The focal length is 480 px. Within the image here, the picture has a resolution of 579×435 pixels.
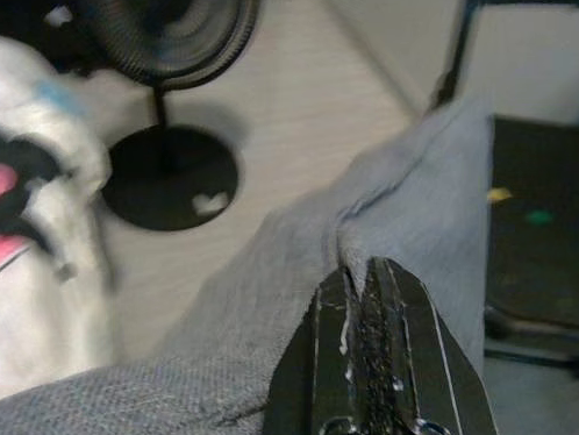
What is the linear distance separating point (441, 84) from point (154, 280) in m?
0.641

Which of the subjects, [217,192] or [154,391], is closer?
[154,391]

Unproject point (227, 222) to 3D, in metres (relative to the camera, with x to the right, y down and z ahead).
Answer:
(-0.135, 0.011, 1.038)

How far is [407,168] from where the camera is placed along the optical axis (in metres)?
0.168

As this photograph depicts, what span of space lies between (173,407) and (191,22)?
84.2 cm

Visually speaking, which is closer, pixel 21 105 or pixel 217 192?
pixel 21 105

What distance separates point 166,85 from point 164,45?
0.068m

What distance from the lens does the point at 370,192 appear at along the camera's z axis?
0.148m

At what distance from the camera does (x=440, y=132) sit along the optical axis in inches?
7.79

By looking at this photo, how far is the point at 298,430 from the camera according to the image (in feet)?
0.222

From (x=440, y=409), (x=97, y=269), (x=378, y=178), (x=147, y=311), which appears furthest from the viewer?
(x=147, y=311)

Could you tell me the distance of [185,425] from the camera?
0.083m

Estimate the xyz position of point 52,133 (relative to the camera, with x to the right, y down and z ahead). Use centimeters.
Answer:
(-28.7, -10.3, 57.4)

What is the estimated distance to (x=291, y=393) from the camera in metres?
0.074

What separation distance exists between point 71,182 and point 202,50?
39.5 centimetres

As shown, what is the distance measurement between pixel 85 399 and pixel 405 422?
0.056 metres

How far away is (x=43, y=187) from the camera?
0.514m

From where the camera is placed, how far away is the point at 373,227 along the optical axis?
0.437 ft

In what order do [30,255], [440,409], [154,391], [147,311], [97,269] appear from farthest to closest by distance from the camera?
[147,311] → [97,269] → [30,255] → [154,391] → [440,409]

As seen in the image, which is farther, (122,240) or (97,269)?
(122,240)

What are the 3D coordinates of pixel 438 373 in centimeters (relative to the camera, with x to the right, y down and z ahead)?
(2.3, 2.4, 7.4)

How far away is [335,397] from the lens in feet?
0.232

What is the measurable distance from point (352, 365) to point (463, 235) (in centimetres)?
9.8
